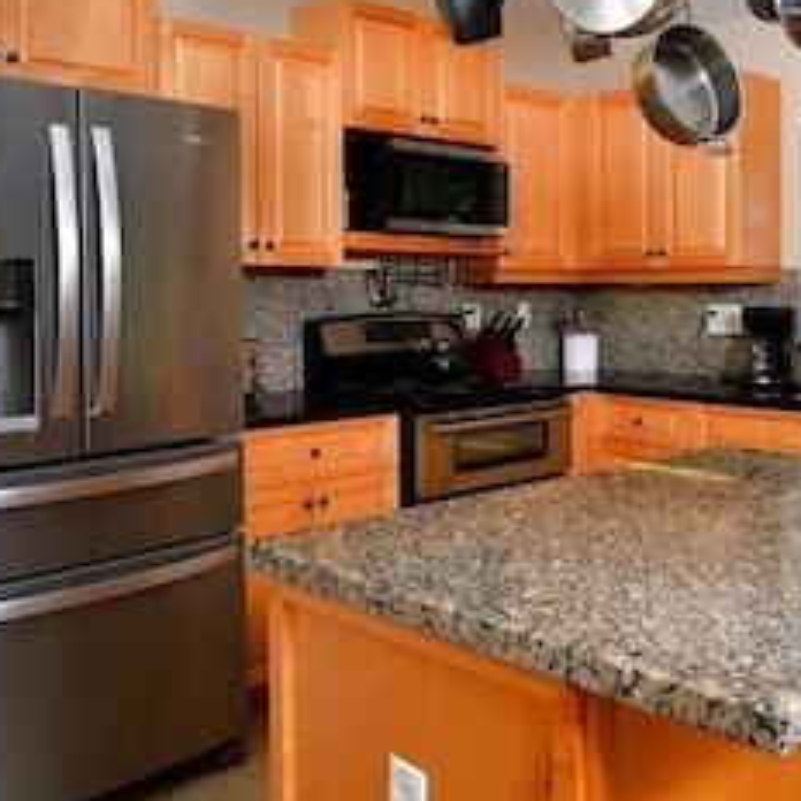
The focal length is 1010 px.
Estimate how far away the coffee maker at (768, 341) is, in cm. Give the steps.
Opposite edges: (768, 305), (768, 387)
Physical size ≈ 32.8 cm
Size in the image = 387 - 305 = 82 px
Distance = focal length × physical size / size in the image = 1010 × 32.8 / 82 = 404.0 cm
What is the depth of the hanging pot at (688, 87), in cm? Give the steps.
Opposite edges: (687, 23), (687, 147)
Physical size ≈ 22.1 cm
Size in the image = 147 - 23 = 124 px
Distance = focal length × physical size / size in the image = 1010 × 22.1 / 124 = 180.0 cm
